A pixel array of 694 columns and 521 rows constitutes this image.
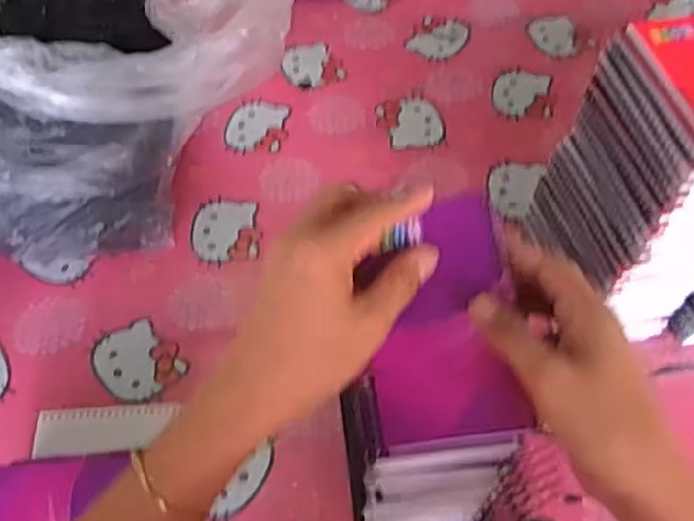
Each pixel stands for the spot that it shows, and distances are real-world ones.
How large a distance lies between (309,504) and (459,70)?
0.569m

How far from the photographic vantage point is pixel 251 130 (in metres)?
0.859

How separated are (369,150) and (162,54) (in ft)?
0.883

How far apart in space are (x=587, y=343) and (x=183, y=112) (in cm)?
50.6

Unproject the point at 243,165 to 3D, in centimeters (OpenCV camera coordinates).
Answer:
(-11.9, -10.9, 82.7)

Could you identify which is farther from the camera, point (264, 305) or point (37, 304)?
point (37, 304)

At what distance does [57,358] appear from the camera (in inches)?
27.08

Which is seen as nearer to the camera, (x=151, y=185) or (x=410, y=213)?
(x=410, y=213)

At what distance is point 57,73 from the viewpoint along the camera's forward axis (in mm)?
632

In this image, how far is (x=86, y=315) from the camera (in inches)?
28.06

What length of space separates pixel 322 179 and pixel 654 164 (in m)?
0.390

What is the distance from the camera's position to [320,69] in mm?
926

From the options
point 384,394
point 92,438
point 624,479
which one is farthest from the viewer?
point 92,438

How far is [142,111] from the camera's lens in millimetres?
698

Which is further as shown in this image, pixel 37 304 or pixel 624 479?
pixel 37 304

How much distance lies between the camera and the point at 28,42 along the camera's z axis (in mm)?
634

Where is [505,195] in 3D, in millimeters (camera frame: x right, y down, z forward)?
(172, -72, 812)

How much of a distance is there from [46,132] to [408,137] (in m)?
0.403

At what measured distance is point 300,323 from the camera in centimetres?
35.2

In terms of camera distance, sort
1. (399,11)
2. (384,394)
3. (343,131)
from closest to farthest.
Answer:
(384,394)
(343,131)
(399,11)

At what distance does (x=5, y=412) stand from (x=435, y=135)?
1.793ft

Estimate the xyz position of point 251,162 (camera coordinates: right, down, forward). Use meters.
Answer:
(-0.111, -0.113, 0.831)

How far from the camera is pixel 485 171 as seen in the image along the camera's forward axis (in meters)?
0.832
